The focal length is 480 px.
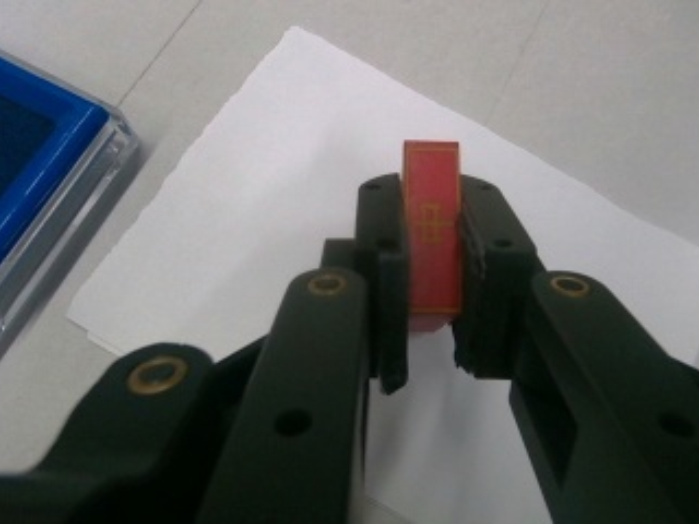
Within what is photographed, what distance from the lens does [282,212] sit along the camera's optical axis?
0.422 feet

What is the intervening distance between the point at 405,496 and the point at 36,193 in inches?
4.34

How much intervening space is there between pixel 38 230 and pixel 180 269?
31 millimetres

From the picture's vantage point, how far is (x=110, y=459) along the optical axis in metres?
0.052

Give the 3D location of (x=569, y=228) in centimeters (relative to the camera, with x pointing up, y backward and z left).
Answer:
(1.0, -13.2, -6.3)

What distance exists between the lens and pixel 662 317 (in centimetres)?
12.7

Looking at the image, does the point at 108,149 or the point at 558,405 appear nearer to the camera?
the point at 558,405

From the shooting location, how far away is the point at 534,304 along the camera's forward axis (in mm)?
76

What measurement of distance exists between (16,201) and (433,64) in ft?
0.373

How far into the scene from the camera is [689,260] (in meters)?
0.131

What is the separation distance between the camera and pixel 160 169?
0.429ft

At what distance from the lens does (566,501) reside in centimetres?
6.6

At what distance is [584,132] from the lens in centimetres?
13.9

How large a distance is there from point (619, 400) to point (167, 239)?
109mm

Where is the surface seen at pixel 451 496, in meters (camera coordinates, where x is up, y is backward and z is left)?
(-0.058, -0.114, -0.025)

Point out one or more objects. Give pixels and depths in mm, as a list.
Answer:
- white paper sheet (256, 219): 128 mm
- red block (431, 223): 99 mm

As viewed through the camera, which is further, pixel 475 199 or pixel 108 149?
pixel 108 149

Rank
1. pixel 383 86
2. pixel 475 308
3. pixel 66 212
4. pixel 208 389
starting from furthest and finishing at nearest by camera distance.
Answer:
pixel 383 86 → pixel 66 212 → pixel 475 308 → pixel 208 389
